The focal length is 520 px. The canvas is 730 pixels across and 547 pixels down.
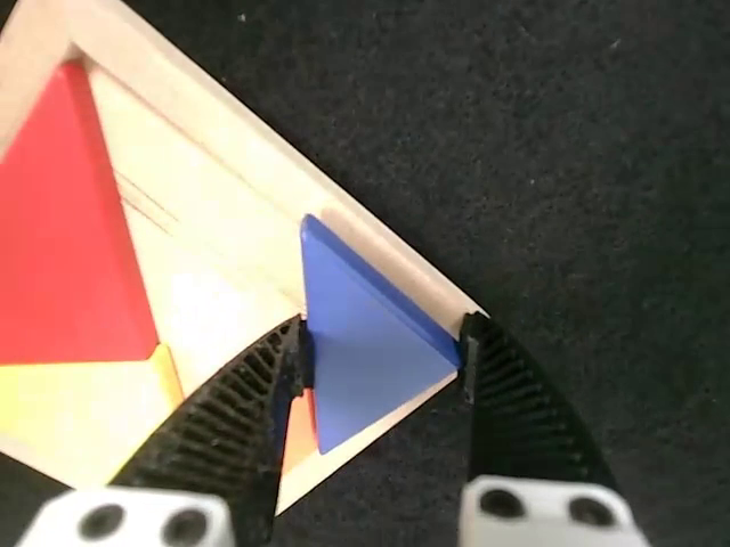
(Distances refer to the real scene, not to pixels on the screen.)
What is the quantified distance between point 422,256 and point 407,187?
0.059 ft

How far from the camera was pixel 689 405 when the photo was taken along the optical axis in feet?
0.472

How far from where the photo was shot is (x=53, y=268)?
12.3 cm

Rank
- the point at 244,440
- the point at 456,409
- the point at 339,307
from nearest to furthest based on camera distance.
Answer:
the point at 244,440 → the point at 339,307 → the point at 456,409

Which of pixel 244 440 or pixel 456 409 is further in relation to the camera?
pixel 456 409

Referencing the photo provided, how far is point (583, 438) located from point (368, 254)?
58 millimetres

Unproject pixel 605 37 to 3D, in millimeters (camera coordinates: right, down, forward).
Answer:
(48, -44, 101)

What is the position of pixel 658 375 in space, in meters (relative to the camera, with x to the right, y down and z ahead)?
(0.080, 0.029, 0.139)

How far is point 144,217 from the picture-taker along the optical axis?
0.121 metres

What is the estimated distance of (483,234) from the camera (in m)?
0.121

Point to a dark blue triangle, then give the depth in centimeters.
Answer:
(365,331), 11.9 centimeters

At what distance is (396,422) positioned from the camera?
14.7 centimetres

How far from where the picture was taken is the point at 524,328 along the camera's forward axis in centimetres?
13.3

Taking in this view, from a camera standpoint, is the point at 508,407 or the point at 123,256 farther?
the point at 123,256

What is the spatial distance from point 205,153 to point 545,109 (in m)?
0.072

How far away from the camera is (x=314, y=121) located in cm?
11.0

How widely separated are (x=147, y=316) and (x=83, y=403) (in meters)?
0.037

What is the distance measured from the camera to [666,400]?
143 mm
